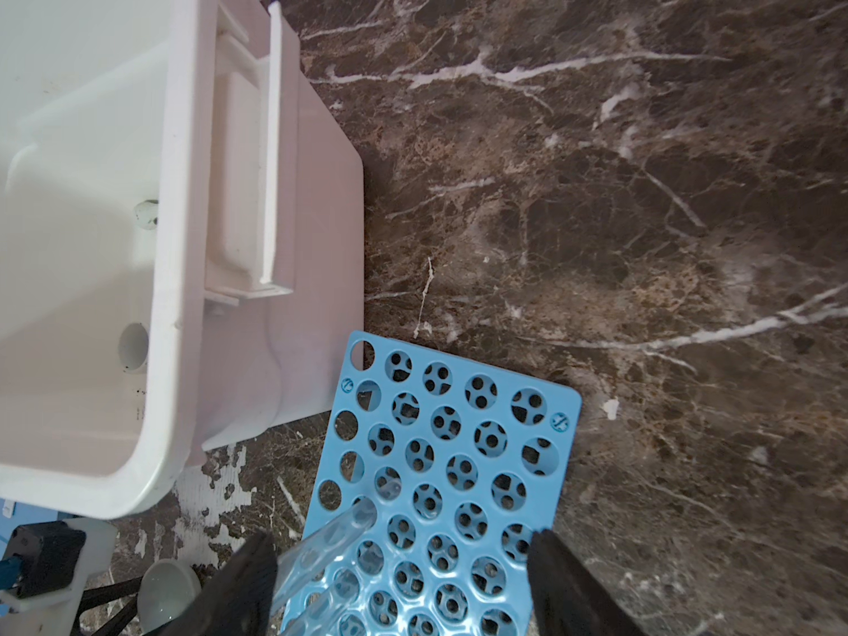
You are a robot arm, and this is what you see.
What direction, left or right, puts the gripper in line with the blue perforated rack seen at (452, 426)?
right
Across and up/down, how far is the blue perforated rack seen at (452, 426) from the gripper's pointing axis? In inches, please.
1.2 right / 1.7 down
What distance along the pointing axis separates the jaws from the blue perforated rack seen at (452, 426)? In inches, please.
3.9
